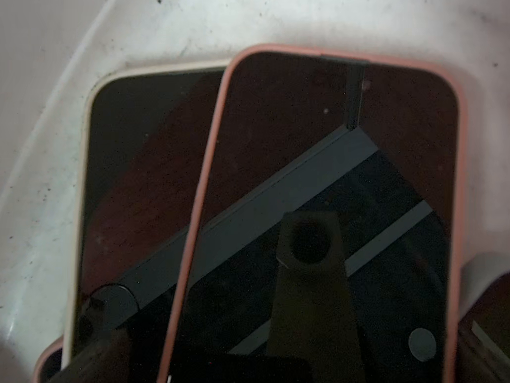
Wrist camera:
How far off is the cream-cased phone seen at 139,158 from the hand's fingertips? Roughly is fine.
About 0.08 m.

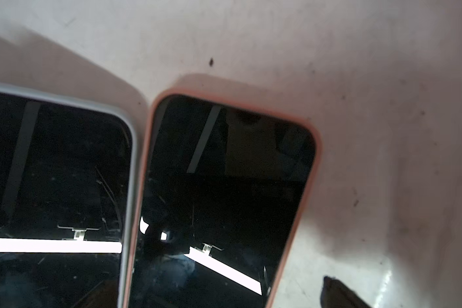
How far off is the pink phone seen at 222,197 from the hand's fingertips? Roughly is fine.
About 0.04 m.

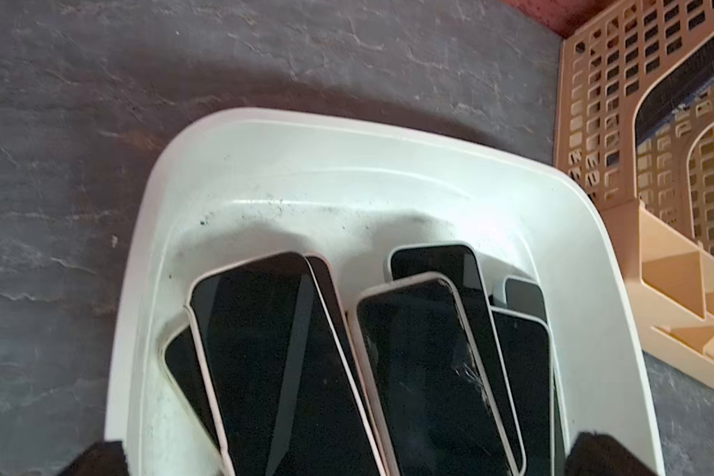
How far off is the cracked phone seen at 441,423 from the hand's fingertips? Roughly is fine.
About 0.21 m.

